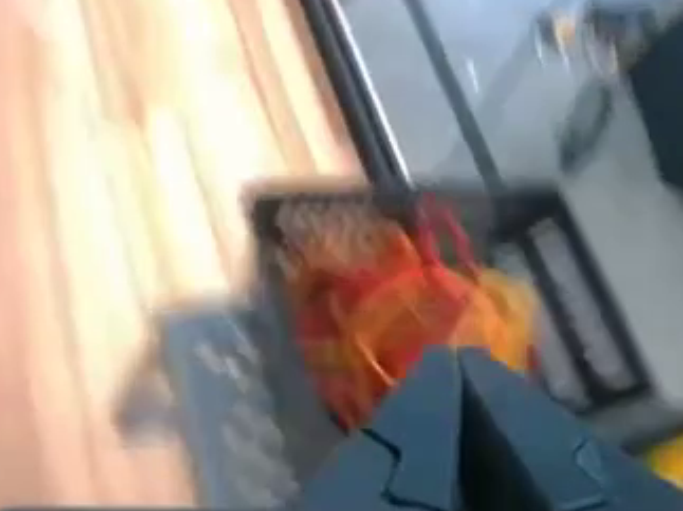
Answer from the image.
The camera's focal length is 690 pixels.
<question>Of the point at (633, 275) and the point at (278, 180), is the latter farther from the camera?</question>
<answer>no</answer>
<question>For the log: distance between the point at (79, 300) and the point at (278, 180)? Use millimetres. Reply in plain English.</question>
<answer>Going straight from the point at (79, 300) to the point at (278, 180) covers 160 millimeters.</answer>
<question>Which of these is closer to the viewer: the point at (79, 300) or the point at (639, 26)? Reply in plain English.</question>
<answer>When the point at (79, 300) and the point at (639, 26) are compared by distance to the camera, the closer is the point at (79, 300).</answer>
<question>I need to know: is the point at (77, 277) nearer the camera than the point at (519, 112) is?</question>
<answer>yes</answer>
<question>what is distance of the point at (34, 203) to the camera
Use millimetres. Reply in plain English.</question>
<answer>The photo places the point at (34, 203) at a depth of 403 millimeters.</answer>
